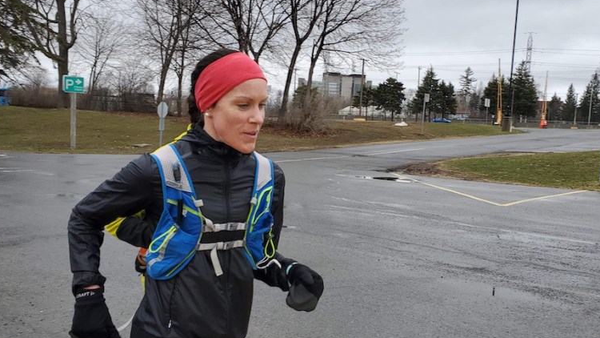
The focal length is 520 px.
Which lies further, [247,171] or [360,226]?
[360,226]

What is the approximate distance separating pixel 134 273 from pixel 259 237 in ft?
12.2

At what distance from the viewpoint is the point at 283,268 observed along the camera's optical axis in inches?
85.5

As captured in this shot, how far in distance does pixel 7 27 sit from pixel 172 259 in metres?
33.8

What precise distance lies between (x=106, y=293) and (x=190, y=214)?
10.9 feet

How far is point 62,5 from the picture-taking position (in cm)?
4070

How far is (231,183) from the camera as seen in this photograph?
2.00 metres

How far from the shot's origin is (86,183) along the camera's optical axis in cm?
1255

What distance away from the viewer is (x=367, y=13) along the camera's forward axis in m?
35.1

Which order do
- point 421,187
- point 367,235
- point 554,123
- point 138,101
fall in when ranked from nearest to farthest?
1. point 367,235
2. point 421,187
3. point 138,101
4. point 554,123

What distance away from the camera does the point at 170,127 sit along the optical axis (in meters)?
35.3

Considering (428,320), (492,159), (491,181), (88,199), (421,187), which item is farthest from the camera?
(492,159)

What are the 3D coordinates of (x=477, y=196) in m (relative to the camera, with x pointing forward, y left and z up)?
(12.44, -4.28, -0.67)

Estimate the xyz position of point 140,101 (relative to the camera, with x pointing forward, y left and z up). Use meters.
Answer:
(47.22, 14.12, 5.97)

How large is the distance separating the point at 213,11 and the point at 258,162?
3406 centimetres

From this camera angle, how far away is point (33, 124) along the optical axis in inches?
1371

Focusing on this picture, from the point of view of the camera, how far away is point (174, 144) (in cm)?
201

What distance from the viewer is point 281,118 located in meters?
35.7

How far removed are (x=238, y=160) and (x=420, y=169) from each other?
679 inches

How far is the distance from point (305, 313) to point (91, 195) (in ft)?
9.13

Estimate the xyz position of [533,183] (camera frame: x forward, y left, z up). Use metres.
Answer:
(15.76, -7.16, -0.46)

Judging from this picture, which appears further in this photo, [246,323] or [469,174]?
[469,174]

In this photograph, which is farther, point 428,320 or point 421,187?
point 421,187
